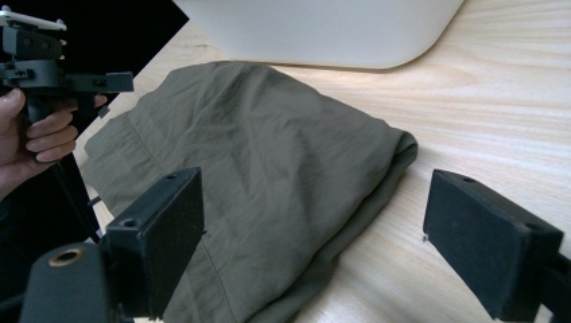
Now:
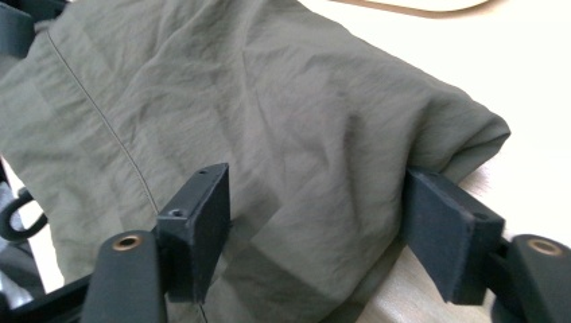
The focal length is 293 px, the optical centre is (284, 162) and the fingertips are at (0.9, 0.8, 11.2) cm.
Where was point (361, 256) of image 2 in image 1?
[313, 239]
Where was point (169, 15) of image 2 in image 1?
[200, 98]
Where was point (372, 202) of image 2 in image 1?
[321, 205]
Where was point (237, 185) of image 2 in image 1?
[245, 205]
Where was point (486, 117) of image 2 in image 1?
[399, 134]
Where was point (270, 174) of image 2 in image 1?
[267, 196]
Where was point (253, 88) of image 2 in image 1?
[256, 139]
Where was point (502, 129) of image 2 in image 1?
[411, 141]
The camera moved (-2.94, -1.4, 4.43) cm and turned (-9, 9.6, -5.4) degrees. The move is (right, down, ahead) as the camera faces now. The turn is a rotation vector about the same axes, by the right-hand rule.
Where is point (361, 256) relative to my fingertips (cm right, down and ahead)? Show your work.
Same point in image 1: (313, 239)
Lens distortion: small
With the camera's turn undone = (313, 239) rotated by (9, -9.6, 5.4) degrees = (259, 191)
Shift in x = 259 - 361 = -102 px
Pixels from centre = 259 - 284 = -25 px
Depth = (focal length × move right - pixels from centre × move ahead) / shift = (293 × (-2.94) - (-25) × 4.43) / (-102) = (-861.42 - (-110.75)) / (-102) = -750.67 / (-102) = 7.4 cm
Right of the camera = (x - centre x) × depth / focal length = (361 - 284) × 7.4 / 293 = 1.9 cm
Down from the camera = (y - centre y) × depth / focal length = (256 - 162) × 7.4 / 293 = 2.4 cm
Offset = (right, down, depth) - fingertips = (1.9, 2.4, 7.4) - (0.9, 0.8, 11.2) = (1.0, 1.6, -3.8) cm
Is that point where the fingertips would close? maybe
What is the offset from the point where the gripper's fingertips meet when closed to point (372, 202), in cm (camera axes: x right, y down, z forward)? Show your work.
Same point in image 1: (321, 205)
Lens distortion: small
With the camera's turn undone = (321, 205) rotated by (9, -9.6, 5.4) degrees = (270, 159)
Shift in x = 270 - 372 = -102 px
Pixels from centre = 270 - 284 = -14 px
Depth = (focal length × move right - pixels from centre × move ahead) / shift = (293 × (-2.94) - (-14) × 4.43) / (-102) = (-861.42 - (-62.02)) / (-102) = -799.4 / (-102) = 7.8 cm
Right of the camera = (x - centre x) × depth / focal length = (372 - 284) × 7.8 / 293 = 2.3 cm
Down from the camera = (y - centre y) × depth / focal length = (202 - 162) × 7.8 / 293 = 1.1 cm
Offset = (right, down, depth) - fingertips = (2.3, 1.1, 7.8) - (0.9, 0.8, 11.2) = (1.4, 0.3, -3.4) cm
Is that point where the fingertips would close? maybe
